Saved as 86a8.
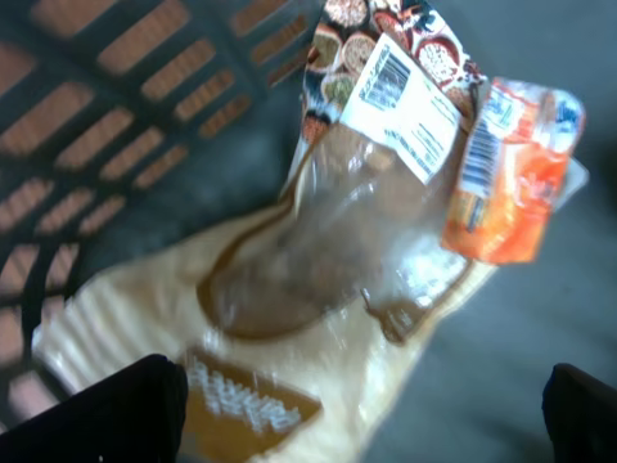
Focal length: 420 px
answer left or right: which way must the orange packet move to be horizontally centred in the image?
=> left
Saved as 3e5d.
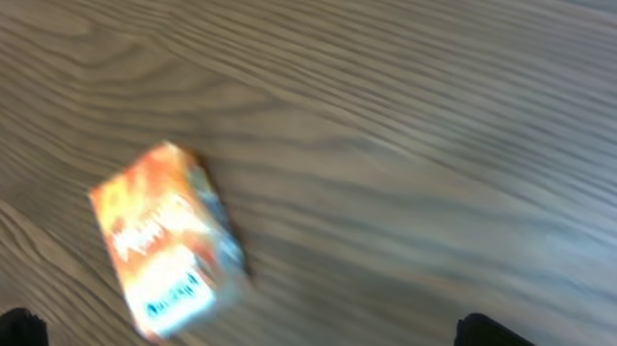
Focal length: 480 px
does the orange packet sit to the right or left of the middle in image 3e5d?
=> left
